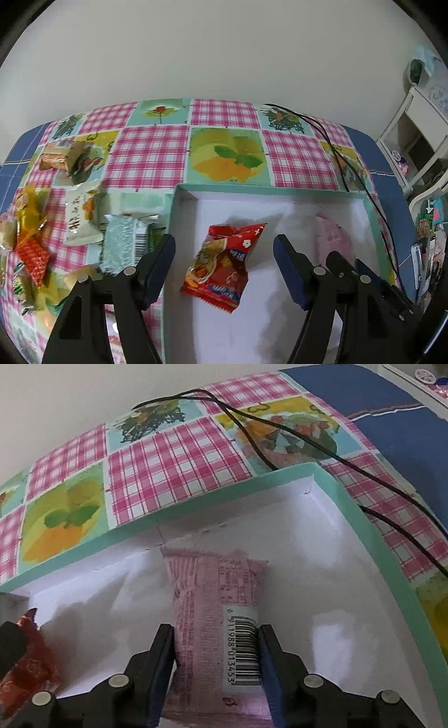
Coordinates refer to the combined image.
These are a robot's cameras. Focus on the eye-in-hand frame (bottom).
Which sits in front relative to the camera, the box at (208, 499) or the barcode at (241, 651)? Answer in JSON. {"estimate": "barcode"}
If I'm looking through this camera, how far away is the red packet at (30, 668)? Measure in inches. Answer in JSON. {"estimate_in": 4.5}
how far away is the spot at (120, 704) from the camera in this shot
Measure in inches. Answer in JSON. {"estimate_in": 2.5}
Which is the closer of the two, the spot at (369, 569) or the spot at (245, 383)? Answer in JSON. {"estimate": "spot at (369, 569)"}
